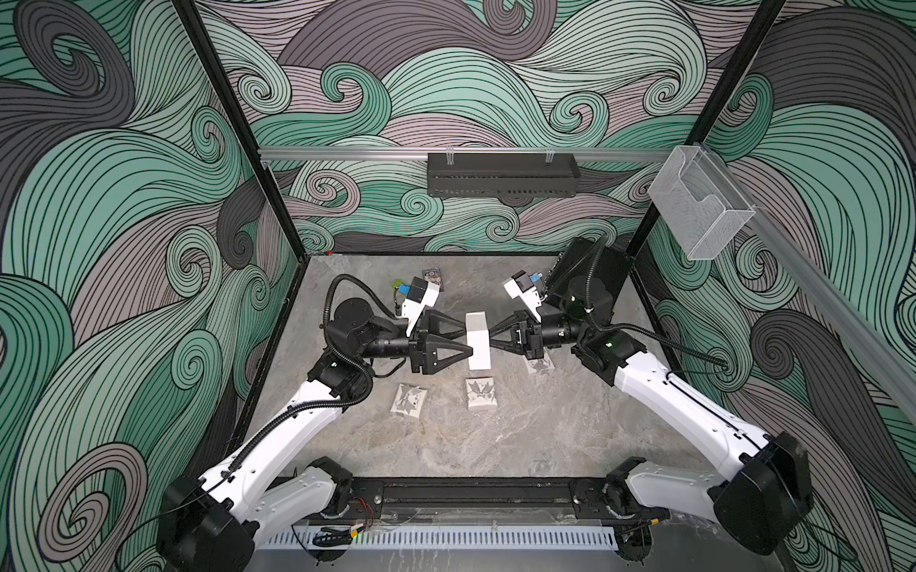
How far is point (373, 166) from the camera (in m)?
1.04
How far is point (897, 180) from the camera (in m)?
0.53
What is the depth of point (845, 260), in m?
0.60
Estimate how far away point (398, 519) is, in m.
0.73
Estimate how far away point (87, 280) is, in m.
0.54
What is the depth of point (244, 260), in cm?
95.3
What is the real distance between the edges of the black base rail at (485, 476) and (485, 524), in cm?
8.7
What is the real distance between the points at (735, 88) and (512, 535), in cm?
112.8
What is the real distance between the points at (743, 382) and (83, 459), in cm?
128.0
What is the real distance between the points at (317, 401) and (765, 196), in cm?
97.1
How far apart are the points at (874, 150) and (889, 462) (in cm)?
49.3
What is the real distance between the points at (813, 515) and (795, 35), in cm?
92.9
